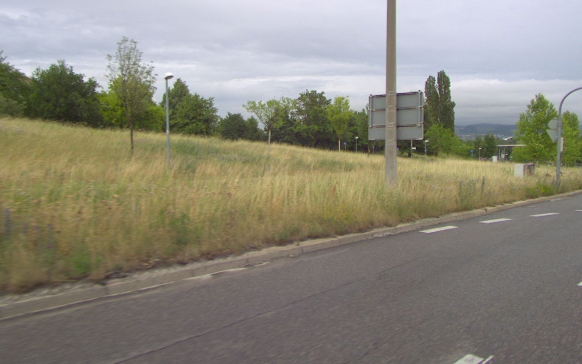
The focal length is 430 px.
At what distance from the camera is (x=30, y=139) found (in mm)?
19465

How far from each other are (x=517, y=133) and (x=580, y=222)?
37356 mm

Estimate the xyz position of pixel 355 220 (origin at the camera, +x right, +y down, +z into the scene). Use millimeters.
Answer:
(1342, 774, 9183)

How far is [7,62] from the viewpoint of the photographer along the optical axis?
159 ft

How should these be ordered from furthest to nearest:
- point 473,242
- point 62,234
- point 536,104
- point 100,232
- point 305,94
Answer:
point 305,94, point 536,104, point 473,242, point 100,232, point 62,234

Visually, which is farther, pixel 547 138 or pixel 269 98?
pixel 547 138

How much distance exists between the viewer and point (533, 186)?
64.8 ft

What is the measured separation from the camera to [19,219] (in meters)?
5.84

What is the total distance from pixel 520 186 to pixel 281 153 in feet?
50.6

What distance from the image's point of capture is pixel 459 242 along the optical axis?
860 cm

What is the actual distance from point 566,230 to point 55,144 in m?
18.6

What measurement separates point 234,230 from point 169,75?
1105 centimetres

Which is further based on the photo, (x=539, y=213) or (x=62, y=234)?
(x=539, y=213)

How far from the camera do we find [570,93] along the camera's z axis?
2594 centimetres

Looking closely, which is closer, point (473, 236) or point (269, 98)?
point (473, 236)

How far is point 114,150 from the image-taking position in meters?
19.1

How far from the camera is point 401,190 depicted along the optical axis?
45.0 feet

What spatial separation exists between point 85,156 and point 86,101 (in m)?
40.8

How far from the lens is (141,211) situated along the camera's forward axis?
650cm

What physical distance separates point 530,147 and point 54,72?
52.9m

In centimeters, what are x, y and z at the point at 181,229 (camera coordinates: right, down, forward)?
(-178, 75, 679)

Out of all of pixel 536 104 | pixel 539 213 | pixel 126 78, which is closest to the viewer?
pixel 539 213

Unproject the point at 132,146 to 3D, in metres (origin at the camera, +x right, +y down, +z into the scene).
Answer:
(-9.21, -1.99, 23.89)
